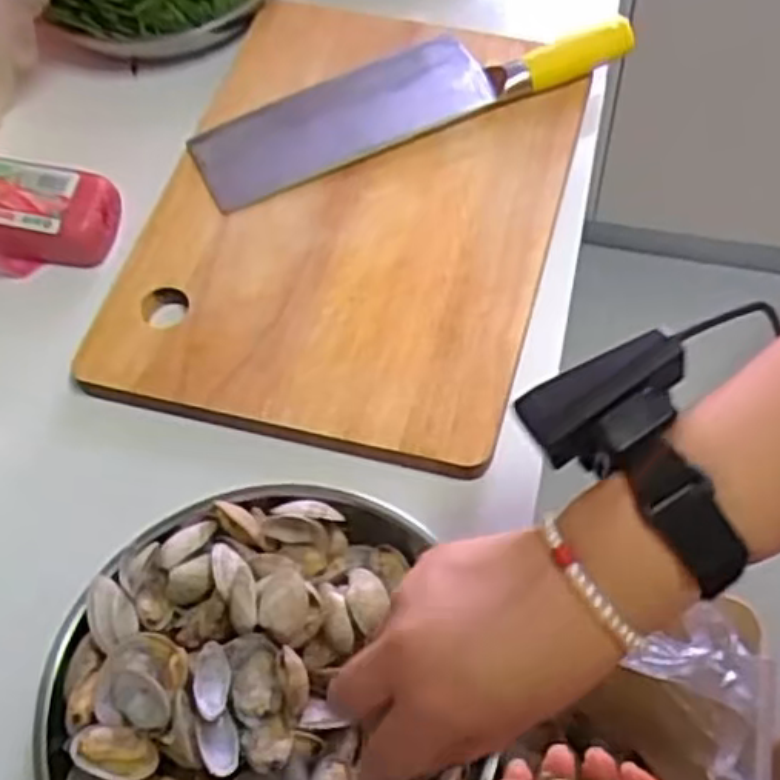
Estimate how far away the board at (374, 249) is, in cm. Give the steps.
Opposite edges: (388, 15), (277, 438)
Actual size: about 29.1 cm
Size in pixels = sqrt((388 - 277)^2 + (438 - 15)^2) = 437 px
Focal length: about 940 px
Distance from the camera = focal length * actual size / size in pixels = 940 * 29.1 / 437 = 62.6 cm
